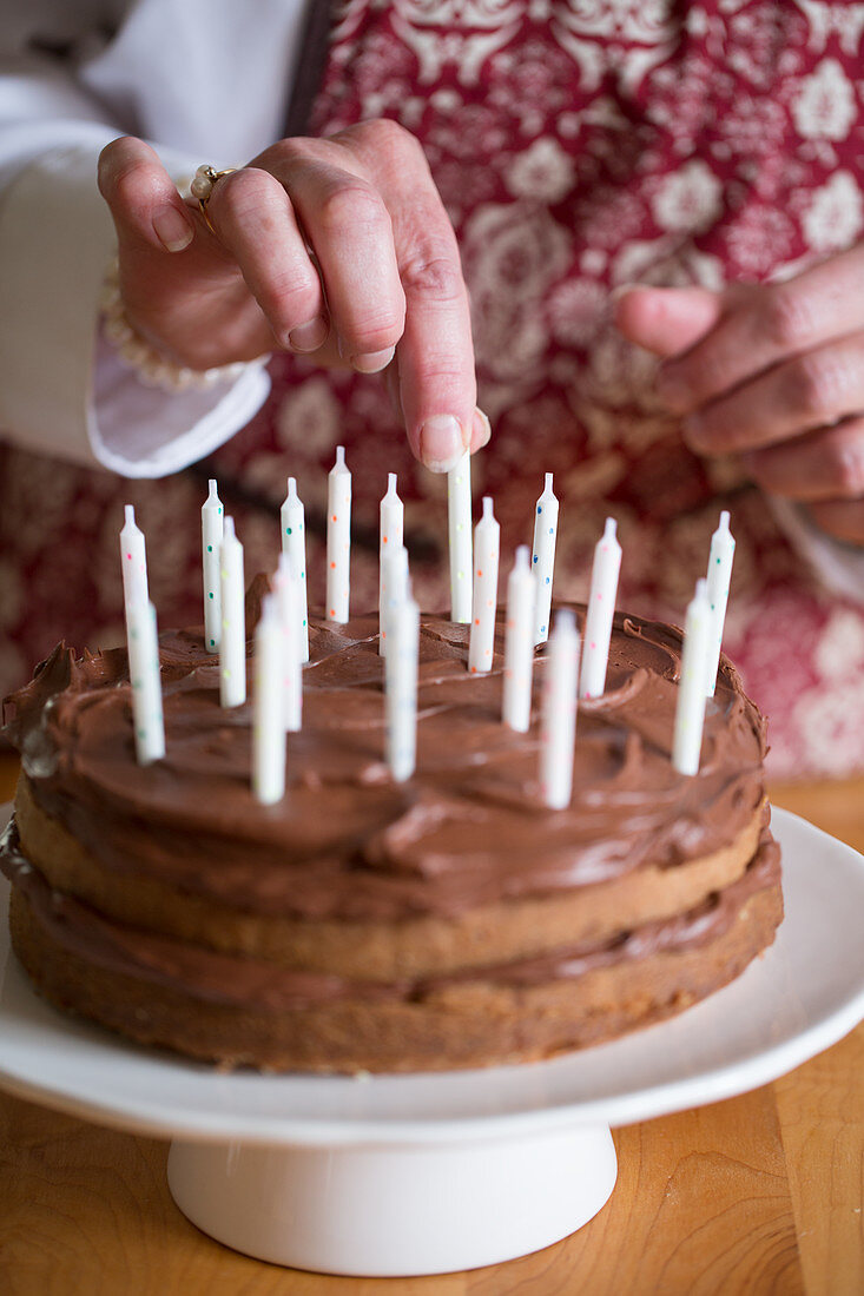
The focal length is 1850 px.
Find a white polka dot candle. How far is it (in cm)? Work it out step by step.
Position in the image: (268, 709)
Edge pixels: (268, 802), (270, 595)
Apparent size = √((270 - 268)² + (802 - 595)²) = 207 px
Physical size ≈ 5.1 cm
Depth = focal length · physical size / apparent size = 1850 · 5.1 / 207 = 45.6 cm
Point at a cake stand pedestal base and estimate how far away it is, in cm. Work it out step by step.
Position in the image: (397, 1199)
Edge pixels: (179, 1207), (611, 1191)
Apparent size = √((611 - 179)² + (1207 - 1191)²) = 432 px
Physical size ≈ 11.6 cm
Depth = focal length · physical size / apparent size = 1850 · 11.6 / 432 = 49.7 cm
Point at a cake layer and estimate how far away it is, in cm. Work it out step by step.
Position in the image: (378, 937)
Edge pixels: (47, 880), (726, 885)
Apparent size = √((726 - 47)² + (885 - 880)²) = 679 px
Physical size ≈ 17.0 cm
Depth = focal length · physical size / apparent size = 1850 · 17.0 / 679 = 46.3 cm
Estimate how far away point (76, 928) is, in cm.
48.2
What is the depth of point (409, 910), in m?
0.45
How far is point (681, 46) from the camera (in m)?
0.73
